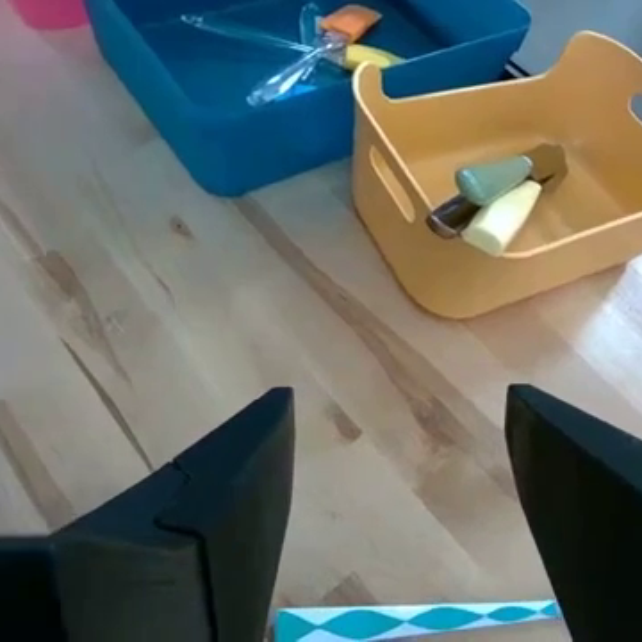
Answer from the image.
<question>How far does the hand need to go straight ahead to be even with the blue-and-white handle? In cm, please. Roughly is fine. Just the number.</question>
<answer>9</answer>
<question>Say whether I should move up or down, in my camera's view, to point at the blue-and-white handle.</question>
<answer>down</answer>
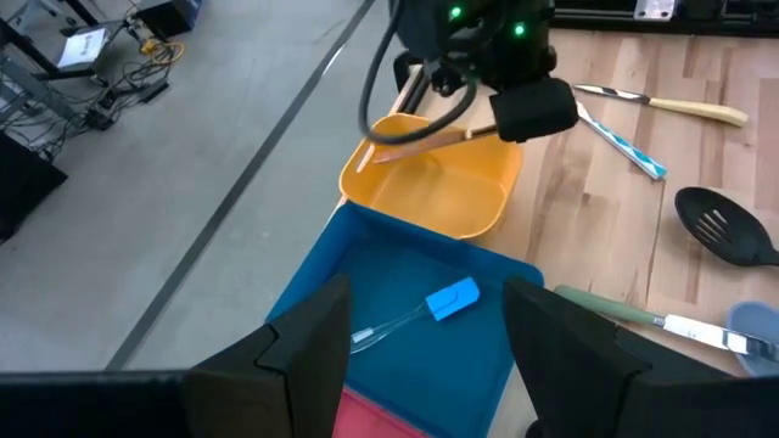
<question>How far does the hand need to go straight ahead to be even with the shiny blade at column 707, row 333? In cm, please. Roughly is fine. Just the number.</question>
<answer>22</answer>
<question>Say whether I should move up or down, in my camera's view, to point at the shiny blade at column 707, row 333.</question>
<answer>down</answer>
